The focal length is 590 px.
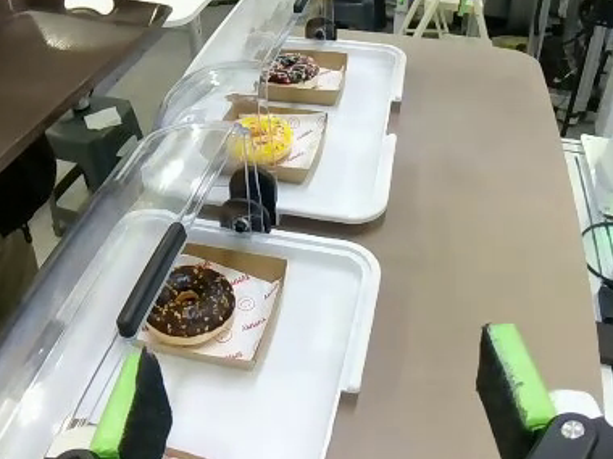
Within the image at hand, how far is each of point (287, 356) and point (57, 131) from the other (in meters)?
1.377

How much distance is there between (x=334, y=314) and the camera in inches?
22.99

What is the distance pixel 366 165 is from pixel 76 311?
19.02 inches

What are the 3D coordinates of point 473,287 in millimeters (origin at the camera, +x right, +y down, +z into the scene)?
(182, 65, 620)

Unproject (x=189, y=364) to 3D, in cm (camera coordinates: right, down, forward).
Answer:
(-10.9, 12.9, 53.5)

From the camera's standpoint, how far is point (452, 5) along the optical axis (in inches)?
69.69

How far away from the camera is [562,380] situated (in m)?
0.532

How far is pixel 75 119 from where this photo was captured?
1.683m

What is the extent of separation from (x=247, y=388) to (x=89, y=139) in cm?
128.8

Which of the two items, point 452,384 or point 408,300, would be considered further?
point 408,300

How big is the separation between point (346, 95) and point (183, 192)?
0.504 m

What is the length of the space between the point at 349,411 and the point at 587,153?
2.587 feet

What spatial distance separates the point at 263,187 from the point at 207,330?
18.2 cm

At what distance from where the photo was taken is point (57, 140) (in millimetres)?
1624

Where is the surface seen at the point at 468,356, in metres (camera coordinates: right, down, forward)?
(0.160, 0.127, 0.555)

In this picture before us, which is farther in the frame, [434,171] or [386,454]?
[434,171]

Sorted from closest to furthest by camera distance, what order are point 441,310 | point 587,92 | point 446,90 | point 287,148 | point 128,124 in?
point 441,310 → point 287,148 → point 446,90 → point 128,124 → point 587,92

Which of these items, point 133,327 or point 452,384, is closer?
point 133,327

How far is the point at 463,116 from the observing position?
0.861m

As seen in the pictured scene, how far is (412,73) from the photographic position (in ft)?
3.139

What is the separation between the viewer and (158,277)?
1.205ft

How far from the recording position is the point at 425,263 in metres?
0.645

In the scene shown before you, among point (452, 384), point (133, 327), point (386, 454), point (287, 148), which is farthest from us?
point (287, 148)
